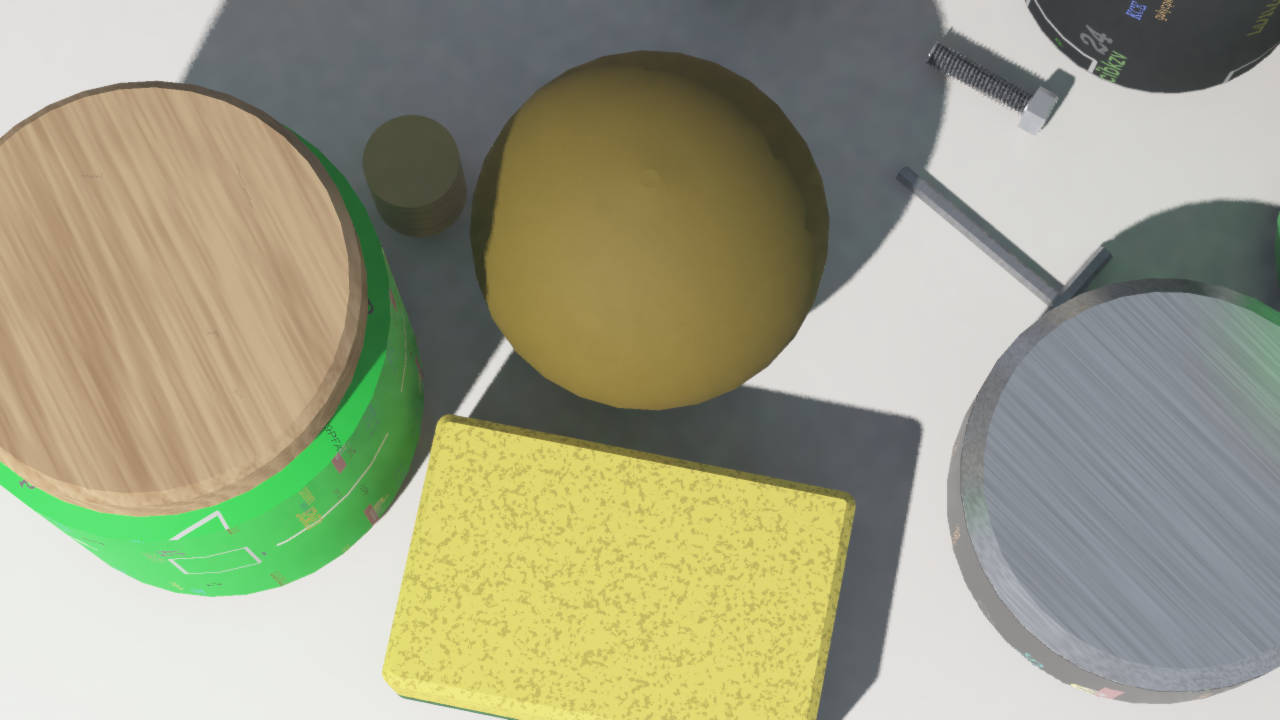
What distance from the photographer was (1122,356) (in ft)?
1.736

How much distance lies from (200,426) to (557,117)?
0.324ft

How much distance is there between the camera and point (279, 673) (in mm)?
550

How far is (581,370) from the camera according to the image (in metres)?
0.514

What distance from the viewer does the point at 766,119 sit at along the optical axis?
0.515 m

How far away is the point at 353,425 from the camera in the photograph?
1.573 ft

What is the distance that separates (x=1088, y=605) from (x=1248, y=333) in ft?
0.215

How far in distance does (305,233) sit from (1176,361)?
0.181 metres

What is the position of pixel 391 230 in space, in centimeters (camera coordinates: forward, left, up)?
(57.2, 5.5, 2.8)

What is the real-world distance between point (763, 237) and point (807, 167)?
0.075 feet

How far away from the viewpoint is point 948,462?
0.560 metres

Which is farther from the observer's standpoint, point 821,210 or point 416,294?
point 416,294

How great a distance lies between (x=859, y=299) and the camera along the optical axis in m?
0.568

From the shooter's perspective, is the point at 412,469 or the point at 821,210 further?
the point at 412,469

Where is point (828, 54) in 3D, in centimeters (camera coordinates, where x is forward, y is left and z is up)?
(58.1, -4.2, 6.8)

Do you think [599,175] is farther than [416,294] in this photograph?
No

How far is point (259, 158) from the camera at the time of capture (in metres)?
0.471
